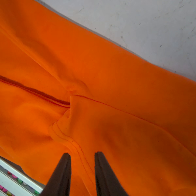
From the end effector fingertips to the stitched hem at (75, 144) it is 5.0 centimetres.
